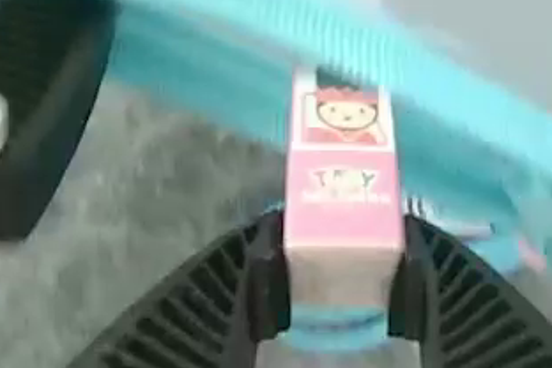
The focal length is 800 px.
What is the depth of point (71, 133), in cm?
12.8
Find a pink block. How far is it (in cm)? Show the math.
Pixel: (344, 153)
Edges: (343, 89), (343, 305)
Span in pixels = 305 − 89 = 216 px
True span ≈ 3.6 cm
Distance = focal length × true span ÷ span in pixels = 800 × 3.6 ÷ 216 = 13.3 cm
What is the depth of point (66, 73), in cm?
12.8
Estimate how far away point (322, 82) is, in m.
0.137
